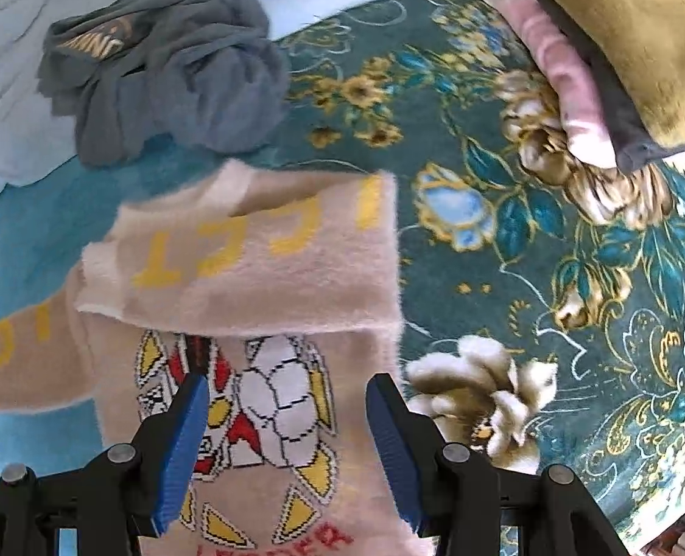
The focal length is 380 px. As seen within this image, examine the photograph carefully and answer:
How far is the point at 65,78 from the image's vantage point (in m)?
0.308

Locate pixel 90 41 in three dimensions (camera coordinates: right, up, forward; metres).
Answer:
(-0.280, 0.282, 0.296)

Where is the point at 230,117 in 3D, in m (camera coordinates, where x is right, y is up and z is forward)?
(-0.098, 0.148, 0.307)

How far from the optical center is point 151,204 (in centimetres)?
32.4

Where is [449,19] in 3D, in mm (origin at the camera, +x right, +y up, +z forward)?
(149, 323, 377)

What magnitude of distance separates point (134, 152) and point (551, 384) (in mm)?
491

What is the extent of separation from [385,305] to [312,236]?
80 mm

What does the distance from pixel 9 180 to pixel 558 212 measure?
696 millimetres

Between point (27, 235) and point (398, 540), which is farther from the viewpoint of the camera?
point (27, 235)

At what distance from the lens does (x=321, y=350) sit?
1.037 feet

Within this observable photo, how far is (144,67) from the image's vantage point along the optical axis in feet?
1.007

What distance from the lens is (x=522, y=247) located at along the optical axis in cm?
33.1

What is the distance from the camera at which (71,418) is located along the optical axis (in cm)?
32.8

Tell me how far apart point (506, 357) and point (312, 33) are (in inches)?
16.36

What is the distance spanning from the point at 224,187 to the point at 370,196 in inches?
4.99

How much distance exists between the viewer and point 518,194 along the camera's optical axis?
1.112 ft

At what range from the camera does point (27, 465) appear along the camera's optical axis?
320 mm

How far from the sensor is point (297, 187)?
1.035ft

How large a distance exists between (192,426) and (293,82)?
38.6 cm
